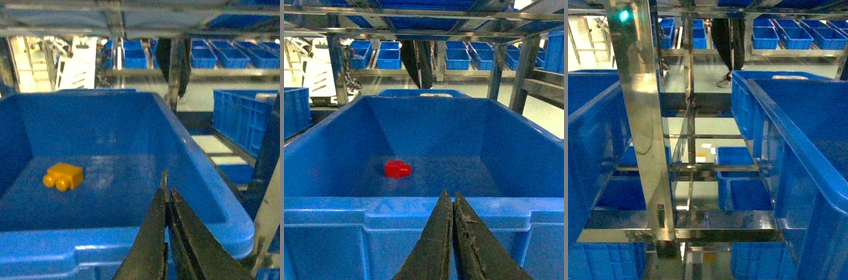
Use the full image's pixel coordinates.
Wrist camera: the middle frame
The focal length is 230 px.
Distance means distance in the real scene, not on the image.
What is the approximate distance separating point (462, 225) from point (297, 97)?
1.013 metres

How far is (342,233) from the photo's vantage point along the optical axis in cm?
18.1

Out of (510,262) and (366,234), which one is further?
(366,234)

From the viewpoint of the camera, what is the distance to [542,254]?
0.651 feet

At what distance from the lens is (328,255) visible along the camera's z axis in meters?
0.192

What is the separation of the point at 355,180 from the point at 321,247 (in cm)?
32.4

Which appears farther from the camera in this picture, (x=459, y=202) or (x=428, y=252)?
(x=459, y=202)

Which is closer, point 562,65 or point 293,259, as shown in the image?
point 293,259

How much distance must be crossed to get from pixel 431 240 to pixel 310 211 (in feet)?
0.434

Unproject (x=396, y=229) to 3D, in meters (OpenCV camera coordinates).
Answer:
(-0.020, 0.065, 0.167)

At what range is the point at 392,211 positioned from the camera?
0.544 feet

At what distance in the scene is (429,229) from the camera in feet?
0.241

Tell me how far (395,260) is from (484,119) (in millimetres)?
503

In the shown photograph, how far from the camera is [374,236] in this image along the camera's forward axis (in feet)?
0.594

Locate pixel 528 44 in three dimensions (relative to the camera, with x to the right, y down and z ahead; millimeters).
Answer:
(397, -366, 887)

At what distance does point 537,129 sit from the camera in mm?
365

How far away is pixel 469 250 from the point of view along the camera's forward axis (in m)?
0.070
